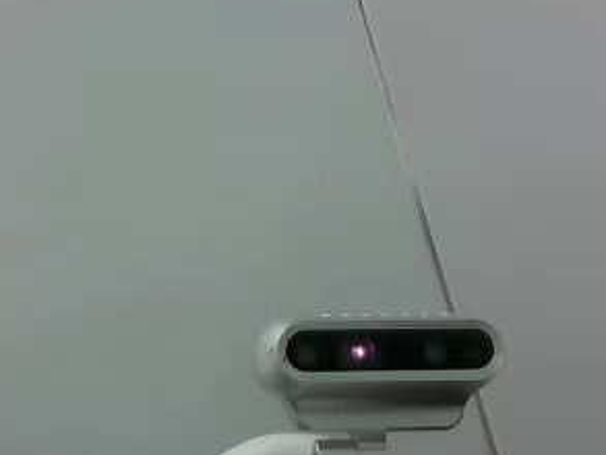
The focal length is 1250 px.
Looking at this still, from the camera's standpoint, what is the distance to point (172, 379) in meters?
0.723

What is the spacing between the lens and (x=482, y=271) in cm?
74.0

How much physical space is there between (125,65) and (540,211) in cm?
26.1

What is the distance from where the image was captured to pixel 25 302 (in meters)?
0.727

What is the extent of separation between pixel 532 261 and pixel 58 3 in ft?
1.052

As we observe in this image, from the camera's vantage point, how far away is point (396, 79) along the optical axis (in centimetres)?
75.7

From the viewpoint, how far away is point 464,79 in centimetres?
75.8

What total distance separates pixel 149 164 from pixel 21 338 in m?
0.128

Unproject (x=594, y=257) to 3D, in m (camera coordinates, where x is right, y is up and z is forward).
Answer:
(0.169, -0.018, 0.743)

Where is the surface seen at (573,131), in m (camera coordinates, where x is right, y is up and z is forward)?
(0.159, 0.056, 0.755)

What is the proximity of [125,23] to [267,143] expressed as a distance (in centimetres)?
11.3

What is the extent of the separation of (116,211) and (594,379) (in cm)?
29.4

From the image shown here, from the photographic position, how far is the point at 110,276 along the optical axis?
73.2 centimetres

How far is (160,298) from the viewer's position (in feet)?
2.398

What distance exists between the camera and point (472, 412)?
2.384 feet

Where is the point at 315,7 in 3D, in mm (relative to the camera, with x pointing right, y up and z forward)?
(7, 131, 762)

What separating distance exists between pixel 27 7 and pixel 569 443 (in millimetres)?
410

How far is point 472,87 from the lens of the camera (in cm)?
75.7
